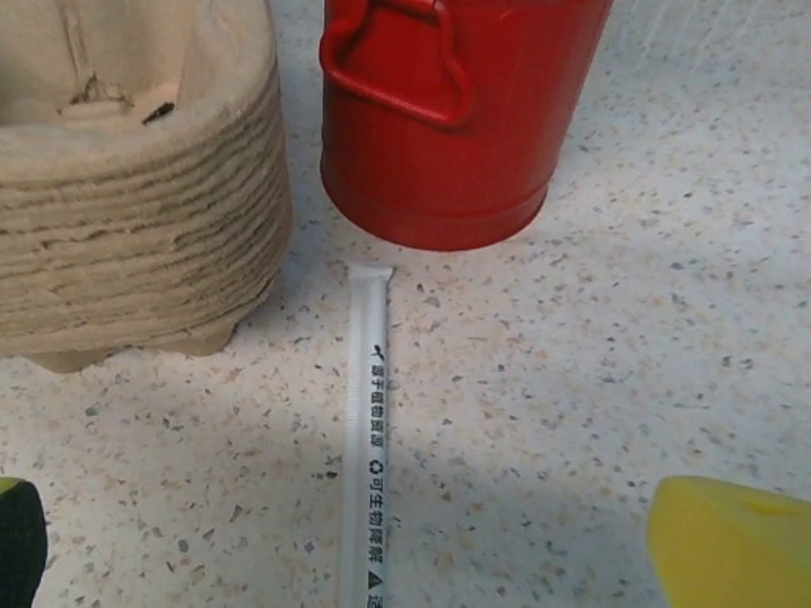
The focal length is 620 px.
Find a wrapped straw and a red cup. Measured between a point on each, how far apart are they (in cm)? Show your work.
Wrapped straw: pixel (366, 433), depth ≈ 18.0 cm
Red cup: pixel (471, 54), depth ≈ 16.0 cm
Offset in the image plane ≈ 10.7 cm
Depth offset = 18.0 - 16.0 = 2.0 cm
Straight-line distance = √(offset in the image plane² + depth offset²) = √(10.7² + 2.0²) = 10.9 cm
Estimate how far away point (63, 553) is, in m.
0.160
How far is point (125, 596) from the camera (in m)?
0.153
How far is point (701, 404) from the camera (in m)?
0.186
